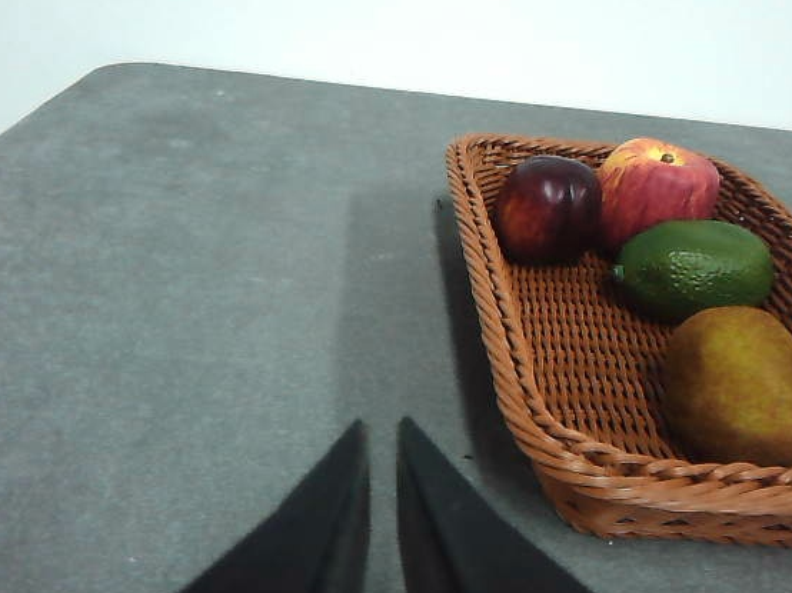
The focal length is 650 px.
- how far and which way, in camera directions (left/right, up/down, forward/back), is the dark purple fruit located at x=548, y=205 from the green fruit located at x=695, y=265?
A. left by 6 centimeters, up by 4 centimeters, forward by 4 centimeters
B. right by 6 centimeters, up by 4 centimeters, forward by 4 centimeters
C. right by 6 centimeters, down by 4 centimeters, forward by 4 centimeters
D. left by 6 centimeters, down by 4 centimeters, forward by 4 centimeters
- A. left by 6 centimeters, up by 4 centimeters, forward by 4 centimeters
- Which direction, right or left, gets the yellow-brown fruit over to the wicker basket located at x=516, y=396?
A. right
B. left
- B. left
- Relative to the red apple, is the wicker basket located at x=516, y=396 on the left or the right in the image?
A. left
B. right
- A. left
